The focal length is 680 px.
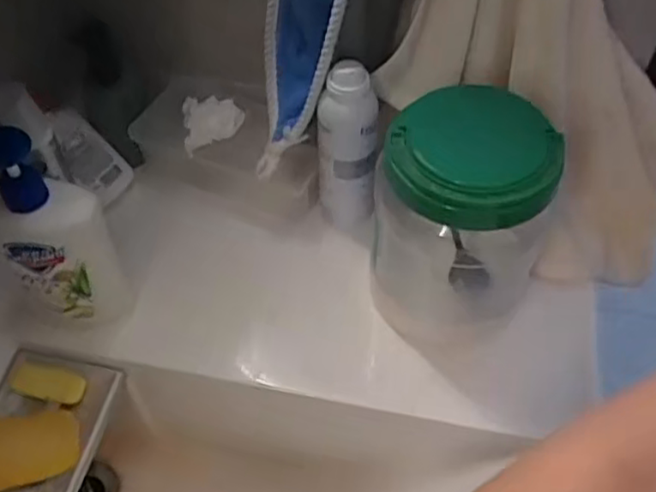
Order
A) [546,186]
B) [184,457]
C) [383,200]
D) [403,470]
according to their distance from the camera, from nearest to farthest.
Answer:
[546,186]
[383,200]
[403,470]
[184,457]

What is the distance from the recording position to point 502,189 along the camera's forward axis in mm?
442

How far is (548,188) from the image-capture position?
1.492 feet

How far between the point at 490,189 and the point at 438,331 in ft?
0.516

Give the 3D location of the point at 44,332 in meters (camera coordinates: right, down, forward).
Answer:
(-0.245, 0.074, 0.580)

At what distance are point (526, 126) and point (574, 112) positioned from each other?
0.491 ft

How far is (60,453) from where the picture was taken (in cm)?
53.2

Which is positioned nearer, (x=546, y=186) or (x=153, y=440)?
(x=546, y=186)

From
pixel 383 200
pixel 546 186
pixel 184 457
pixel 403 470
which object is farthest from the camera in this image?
pixel 184 457

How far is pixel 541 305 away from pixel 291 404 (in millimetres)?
247

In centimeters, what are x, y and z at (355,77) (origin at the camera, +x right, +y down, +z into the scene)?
(2.1, -13.0, 52.6)

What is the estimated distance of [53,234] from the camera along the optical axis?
487mm

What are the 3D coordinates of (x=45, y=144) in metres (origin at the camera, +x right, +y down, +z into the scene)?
(-0.235, -0.085, 0.559)

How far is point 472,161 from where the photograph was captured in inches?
17.64

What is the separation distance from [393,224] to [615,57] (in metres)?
0.241

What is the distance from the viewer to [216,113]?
24.67 inches

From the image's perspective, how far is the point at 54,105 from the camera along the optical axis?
2.020 ft

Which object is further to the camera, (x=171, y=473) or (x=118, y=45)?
(x=171, y=473)

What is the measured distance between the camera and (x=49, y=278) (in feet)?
1.697

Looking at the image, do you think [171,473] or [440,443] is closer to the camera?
[440,443]

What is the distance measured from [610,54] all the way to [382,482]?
0.411 meters

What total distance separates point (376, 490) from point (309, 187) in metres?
0.273

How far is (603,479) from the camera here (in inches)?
13.15
